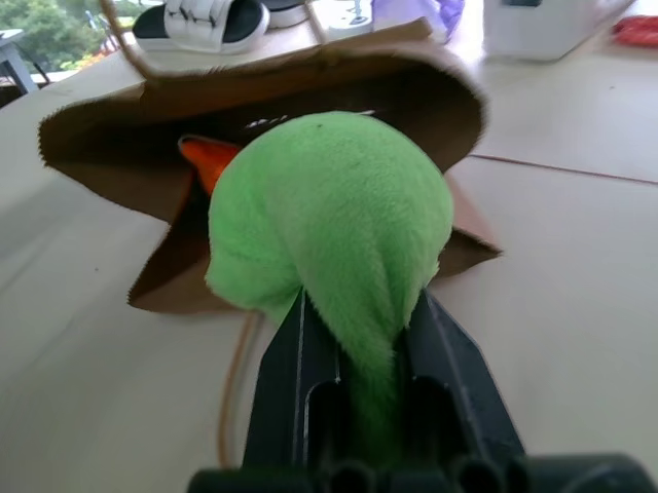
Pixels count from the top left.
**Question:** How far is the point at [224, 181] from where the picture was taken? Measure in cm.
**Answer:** ~10.5cm

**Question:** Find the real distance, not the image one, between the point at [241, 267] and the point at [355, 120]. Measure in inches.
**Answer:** ~1.8in

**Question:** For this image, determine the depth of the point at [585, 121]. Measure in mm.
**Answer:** ~287mm

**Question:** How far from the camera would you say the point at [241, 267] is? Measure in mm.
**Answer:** ~105mm

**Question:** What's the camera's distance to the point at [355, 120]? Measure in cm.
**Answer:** ~8.9cm

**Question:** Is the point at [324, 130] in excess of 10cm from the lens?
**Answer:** nope

